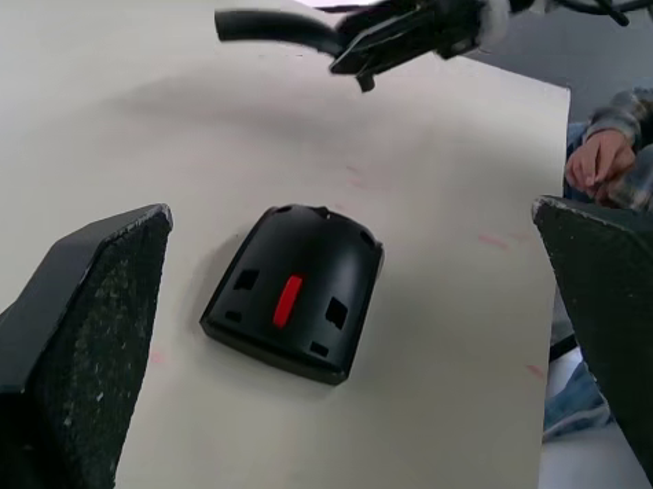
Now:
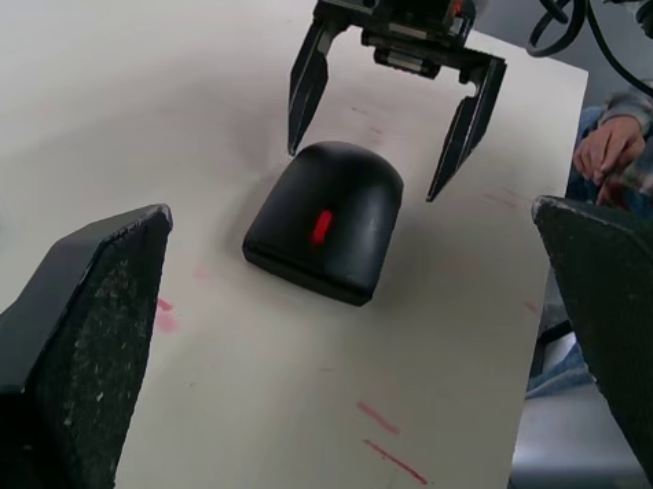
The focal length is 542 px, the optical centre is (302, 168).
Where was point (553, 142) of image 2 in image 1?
[541, 167]
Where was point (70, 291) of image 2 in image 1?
on the gripper
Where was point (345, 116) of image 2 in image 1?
[320, 153]
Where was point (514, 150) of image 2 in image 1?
[502, 180]
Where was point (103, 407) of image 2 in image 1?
on the gripper
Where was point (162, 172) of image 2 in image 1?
hidden
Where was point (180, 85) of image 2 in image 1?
[139, 131]
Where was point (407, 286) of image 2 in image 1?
[392, 353]
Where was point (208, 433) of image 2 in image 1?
out of view
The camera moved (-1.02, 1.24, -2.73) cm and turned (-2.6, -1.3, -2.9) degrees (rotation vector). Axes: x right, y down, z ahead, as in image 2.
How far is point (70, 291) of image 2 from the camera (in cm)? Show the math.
In image 1: it moves with the camera, so can't triangulate
Depth by eye ≈ 6.5 cm
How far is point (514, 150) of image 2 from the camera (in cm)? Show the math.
In image 1: (502, 180)
Lens distortion: small
Corrected for the turn = (502, 180) rotated by (2.6, 1.3, 2.9) degrees = (516, 166)
Parallax in y = 166 - 150 = 16 px
Pixels from centre = 166 - 168 = -2 px
Depth = (focal length × move down - pixels from centre × move ahead) / parallax = (542 × 1.24 - (-2) × (-2.73)) / 16 = (672.08 - 5.46) / 16 = 666.62 / 16 = 41.7 cm
